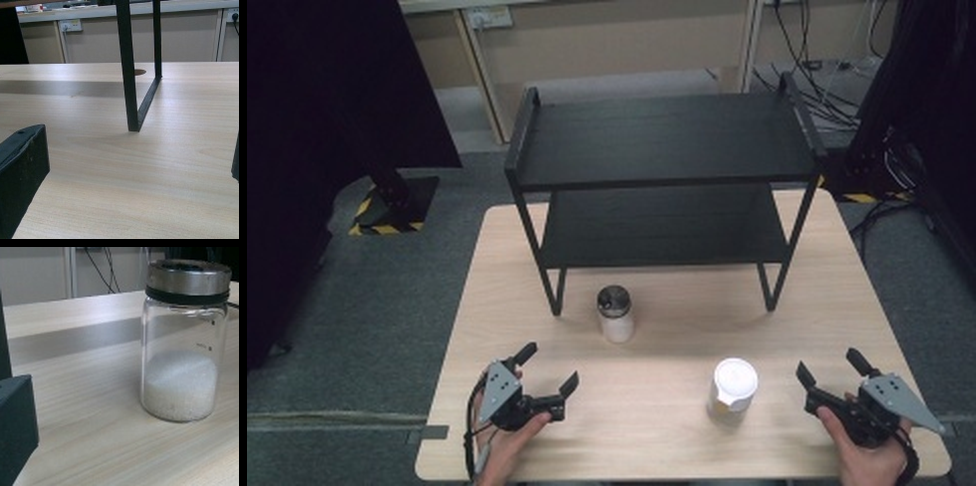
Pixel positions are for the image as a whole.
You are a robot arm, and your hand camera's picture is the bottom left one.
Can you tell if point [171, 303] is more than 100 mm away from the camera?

yes

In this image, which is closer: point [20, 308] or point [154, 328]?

point [154, 328]

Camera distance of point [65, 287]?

about 1527 mm

